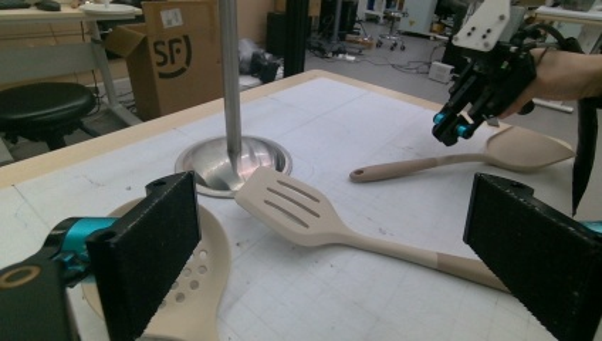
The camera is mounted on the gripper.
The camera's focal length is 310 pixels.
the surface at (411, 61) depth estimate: 11ft
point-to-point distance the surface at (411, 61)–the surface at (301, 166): 12ft
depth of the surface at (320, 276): 1ft
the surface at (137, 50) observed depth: 5ft
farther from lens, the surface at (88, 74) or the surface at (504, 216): the surface at (88, 74)
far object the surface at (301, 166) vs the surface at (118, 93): the surface at (118, 93)
